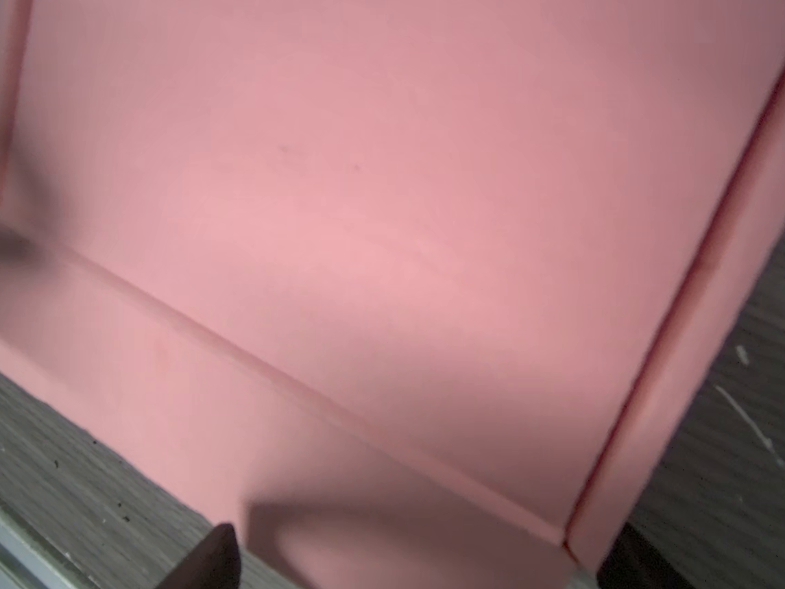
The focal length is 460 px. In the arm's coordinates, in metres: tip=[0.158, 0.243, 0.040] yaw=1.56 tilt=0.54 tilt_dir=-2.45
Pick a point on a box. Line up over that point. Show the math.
Box: at (399, 188)
Where the gripper would land: (418, 545)
Gap right in the picture ≈ 0.003 m
Gap up in the picture ≈ 0.066 m
Picture right, in the arm's axes = (cos(yaw), sin(yaw)) = (cos(1.56), sin(1.56)) = (0.011, 1.000)
Picture up, in the arm's axes = (-sin(yaw), cos(yaw)) = (-1.000, 0.011)
Move = gap right × picture right + gap up × picture up = 0.003 × (0.011, 1.000) + 0.066 × (-1.000, 0.011) = (-0.066, 0.004) m
New position = tip + move = (0.158, 0.243) + (-0.066, 0.004) = (0.092, 0.247) m
Distance to move = √((-0.066)² + 0.004²) = 0.066 m
Lined up before moving (within 0.02 m)? 0.066 ≥ 0.02, so no
